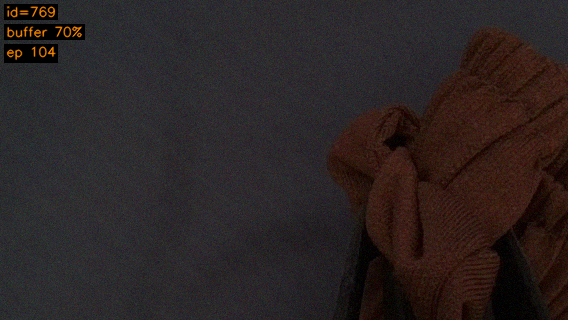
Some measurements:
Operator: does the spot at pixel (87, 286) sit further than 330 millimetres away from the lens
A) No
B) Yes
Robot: A
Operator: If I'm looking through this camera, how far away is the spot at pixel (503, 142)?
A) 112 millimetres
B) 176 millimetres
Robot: A
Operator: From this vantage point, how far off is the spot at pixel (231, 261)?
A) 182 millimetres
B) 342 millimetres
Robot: A
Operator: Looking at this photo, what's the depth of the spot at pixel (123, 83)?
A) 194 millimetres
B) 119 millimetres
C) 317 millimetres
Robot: A
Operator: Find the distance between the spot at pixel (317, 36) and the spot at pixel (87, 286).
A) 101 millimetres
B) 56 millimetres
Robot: A
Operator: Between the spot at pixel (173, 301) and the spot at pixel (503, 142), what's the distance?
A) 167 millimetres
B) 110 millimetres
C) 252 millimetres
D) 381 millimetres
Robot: B
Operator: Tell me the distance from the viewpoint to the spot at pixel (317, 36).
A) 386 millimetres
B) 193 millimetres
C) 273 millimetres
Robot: B
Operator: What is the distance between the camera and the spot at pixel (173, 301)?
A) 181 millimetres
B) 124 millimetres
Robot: A
